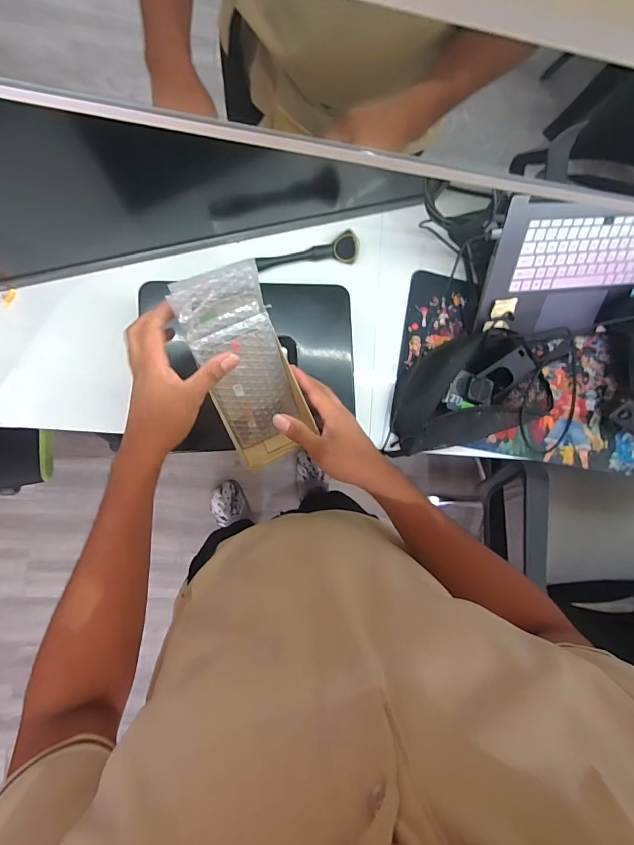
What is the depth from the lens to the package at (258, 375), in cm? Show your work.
Edges: (208, 271), (275, 457)
Actual size across the view ~ 23.6 cm
Size in the image = sqrt((275 - 208)**2 + (457 - 271)**2) = 198 px
Focal length ~ 400 px
Depth = focal length * actual size / size in the image = 400 * 23.6 / 198 = 47.7 cm
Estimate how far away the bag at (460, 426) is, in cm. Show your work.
Edges: (391, 419), (538, 366)
Actual size across the view ~ 26.2 cm
Size in the image = sqrt((538 - 391)**2 + (419 - 366)**2) = 156 px
Depth = focal length * actual size / size in the image = 400 * 26.2 / 156 = 67.2 cm
